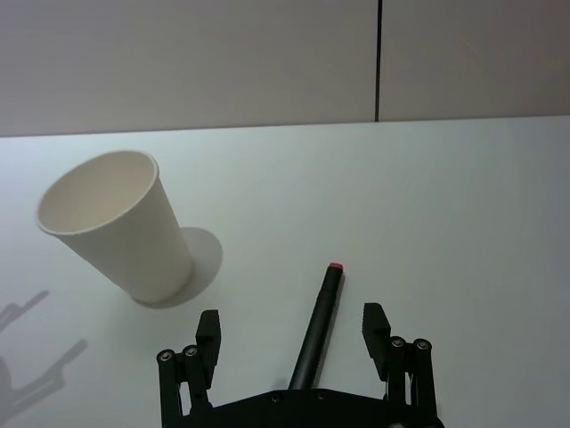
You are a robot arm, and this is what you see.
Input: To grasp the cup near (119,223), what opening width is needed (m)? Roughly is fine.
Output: 0.08 m
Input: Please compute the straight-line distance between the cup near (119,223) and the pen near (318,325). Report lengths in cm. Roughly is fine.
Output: 16 cm
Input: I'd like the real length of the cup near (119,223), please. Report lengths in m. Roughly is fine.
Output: 0.13 m
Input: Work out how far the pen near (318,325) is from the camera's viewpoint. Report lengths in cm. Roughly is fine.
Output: 27 cm
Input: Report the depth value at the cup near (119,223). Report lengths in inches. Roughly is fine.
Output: 9 in
